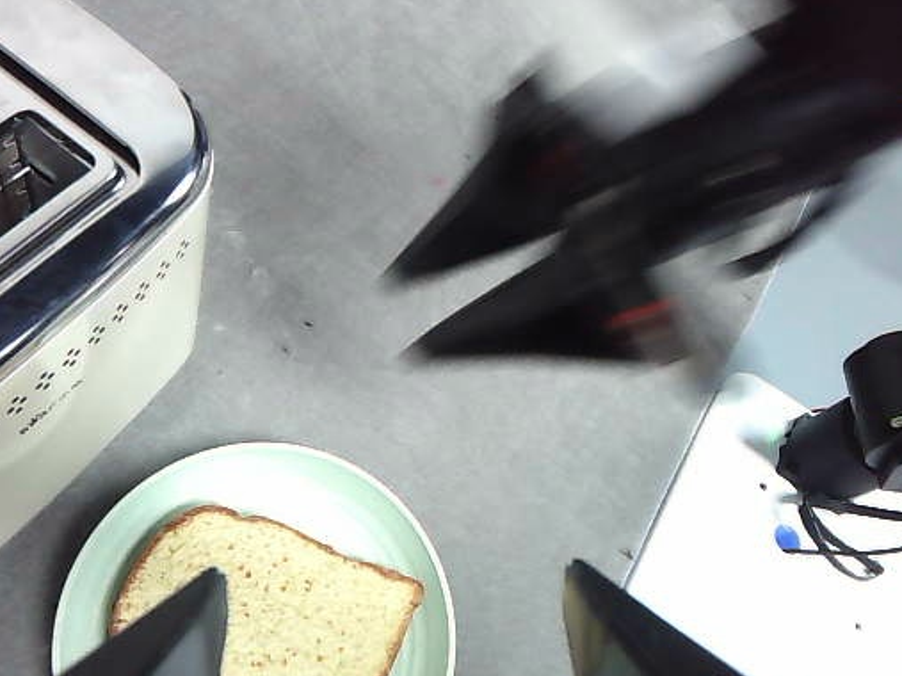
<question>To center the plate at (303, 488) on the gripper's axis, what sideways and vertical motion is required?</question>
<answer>5.6 centimetres left / 14.6 centimetres down</answer>
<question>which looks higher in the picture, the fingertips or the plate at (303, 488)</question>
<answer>The plate at (303, 488)</answer>
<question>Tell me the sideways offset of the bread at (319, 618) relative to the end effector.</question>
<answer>4.2 centimetres left</answer>
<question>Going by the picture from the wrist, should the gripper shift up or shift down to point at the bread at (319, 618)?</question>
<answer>Down</answer>
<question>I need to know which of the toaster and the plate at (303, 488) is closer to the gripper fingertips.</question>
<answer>The toaster</answer>
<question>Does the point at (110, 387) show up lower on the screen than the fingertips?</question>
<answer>No</answer>
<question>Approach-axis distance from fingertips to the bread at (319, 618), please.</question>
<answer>About 25.3 centimetres</answer>
